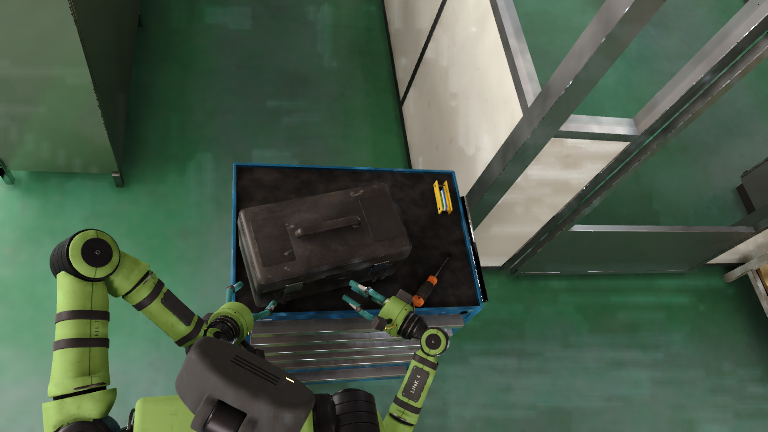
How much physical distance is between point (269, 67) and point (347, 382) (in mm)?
1741

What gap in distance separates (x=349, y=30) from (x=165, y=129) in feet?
4.173

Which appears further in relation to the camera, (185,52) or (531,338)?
(185,52)

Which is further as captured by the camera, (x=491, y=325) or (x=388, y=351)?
(x=491, y=325)

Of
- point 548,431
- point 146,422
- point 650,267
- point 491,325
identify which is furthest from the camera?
point 650,267

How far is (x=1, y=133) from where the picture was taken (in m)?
2.111

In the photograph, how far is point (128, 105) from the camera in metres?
2.723

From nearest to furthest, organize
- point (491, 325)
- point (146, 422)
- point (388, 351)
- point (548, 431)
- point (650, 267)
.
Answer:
point (146, 422), point (388, 351), point (548, 431), point (491, 325), point (650, 267)

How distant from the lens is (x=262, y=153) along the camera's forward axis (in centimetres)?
277.8

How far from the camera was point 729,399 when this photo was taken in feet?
9.028

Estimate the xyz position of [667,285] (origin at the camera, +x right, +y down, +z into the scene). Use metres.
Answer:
(1.526, 0.374, 3.001)

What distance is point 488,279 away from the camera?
9.010 feet

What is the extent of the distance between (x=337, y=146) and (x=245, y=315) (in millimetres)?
1825

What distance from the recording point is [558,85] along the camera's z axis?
160.3 cm

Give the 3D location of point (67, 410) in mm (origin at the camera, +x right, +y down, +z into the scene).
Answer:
(-480, 295, 845)

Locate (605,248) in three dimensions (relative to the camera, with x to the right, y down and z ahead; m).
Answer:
(1.035, 0.152, 2.605)

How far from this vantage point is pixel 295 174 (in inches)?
64.30

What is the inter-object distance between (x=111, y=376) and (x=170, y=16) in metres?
1.949

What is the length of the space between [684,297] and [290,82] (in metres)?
2.421

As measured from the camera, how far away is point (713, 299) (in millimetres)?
3032

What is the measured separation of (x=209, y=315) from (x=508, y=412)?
167.8 centimetres

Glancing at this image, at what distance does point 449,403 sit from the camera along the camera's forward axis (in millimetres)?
2400

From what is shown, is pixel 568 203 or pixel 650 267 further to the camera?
pixel 650 267
